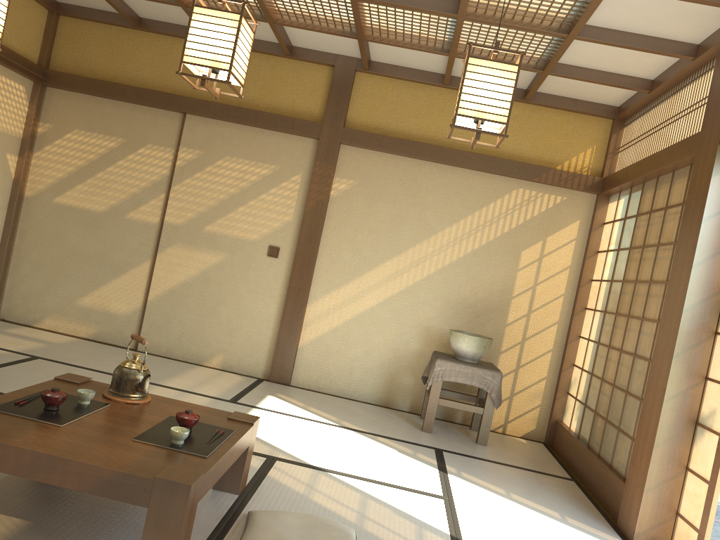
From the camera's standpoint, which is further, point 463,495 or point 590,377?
point 590,377

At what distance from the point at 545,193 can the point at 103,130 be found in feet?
13.4

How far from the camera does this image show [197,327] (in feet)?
18.8

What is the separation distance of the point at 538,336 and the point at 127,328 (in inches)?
148

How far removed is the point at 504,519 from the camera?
11.0ft

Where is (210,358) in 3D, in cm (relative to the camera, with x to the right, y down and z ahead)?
(-137, 81, 571)

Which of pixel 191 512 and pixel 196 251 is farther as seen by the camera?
pixel 196 251

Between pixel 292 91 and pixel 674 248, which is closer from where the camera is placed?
pixel 674 248

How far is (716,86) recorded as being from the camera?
3547 mm

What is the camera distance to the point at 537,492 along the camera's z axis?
156 inches

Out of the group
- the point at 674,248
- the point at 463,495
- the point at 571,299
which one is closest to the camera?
the point at 463,495

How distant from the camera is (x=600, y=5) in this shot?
146 inches

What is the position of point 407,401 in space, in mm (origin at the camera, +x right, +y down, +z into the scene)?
(425, 1180, 5580)

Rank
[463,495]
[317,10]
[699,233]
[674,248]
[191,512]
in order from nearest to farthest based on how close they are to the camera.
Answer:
1. [191,512]
2. [699,233]
3. [463,495]
4. [674,248]
5. [317,10]

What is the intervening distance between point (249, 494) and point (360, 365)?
2695 mm

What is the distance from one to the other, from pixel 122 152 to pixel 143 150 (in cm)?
20

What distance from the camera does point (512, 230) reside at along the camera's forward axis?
18.1 ft

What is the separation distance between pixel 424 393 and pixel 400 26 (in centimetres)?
307

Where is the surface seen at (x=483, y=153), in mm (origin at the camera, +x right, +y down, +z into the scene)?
(1099, -1036, 5552)

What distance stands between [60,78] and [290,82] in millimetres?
2139

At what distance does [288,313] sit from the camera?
18.3 feet

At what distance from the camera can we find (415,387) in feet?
18.3

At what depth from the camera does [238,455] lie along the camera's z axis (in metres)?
2.73
